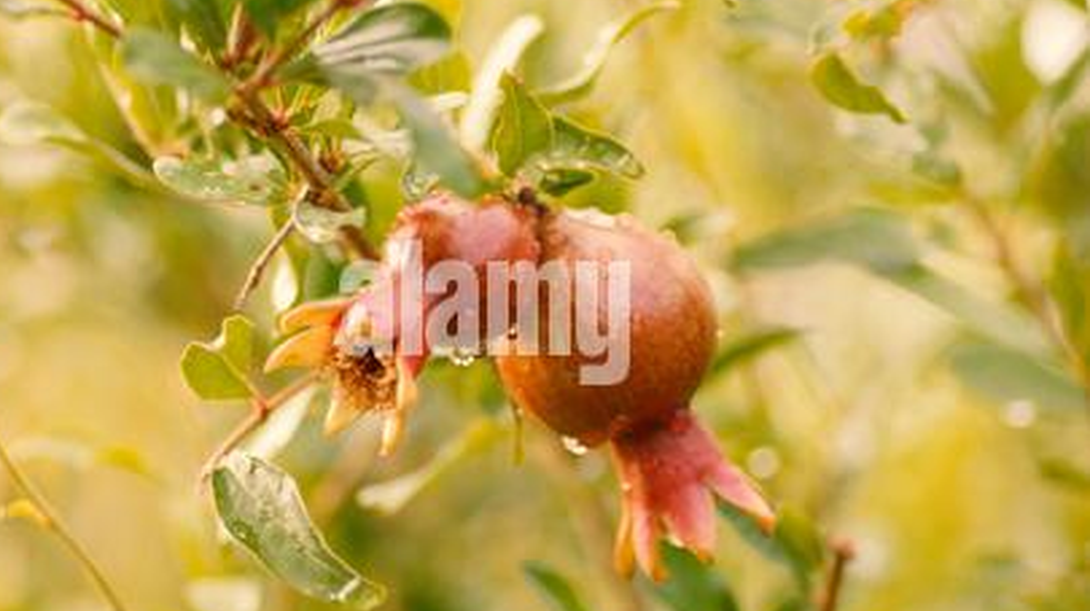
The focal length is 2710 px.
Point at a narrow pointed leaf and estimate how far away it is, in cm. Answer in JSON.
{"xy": [286, 534], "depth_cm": 45.3}
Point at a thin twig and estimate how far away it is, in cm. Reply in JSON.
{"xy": [63, 539], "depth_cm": 53.3}
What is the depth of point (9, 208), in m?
0.717
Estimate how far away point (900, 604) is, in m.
0.729
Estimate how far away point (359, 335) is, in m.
0.444
